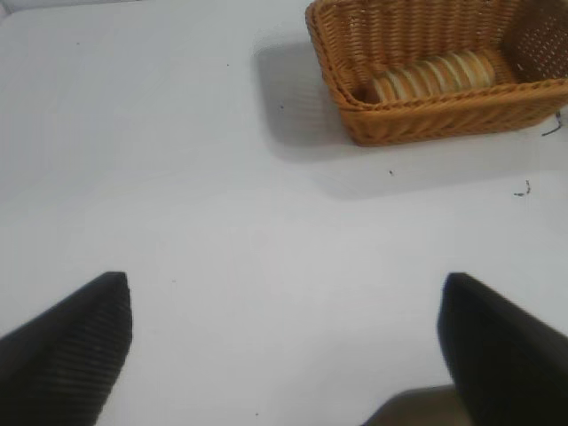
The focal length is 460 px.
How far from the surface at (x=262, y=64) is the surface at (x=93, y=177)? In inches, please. 8.8
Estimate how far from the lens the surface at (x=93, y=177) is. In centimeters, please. 43.2
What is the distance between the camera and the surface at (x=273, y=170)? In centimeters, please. 43.3
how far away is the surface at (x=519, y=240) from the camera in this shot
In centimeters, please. 38.5
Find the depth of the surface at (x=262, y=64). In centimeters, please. 52.6
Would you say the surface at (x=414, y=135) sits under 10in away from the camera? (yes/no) no
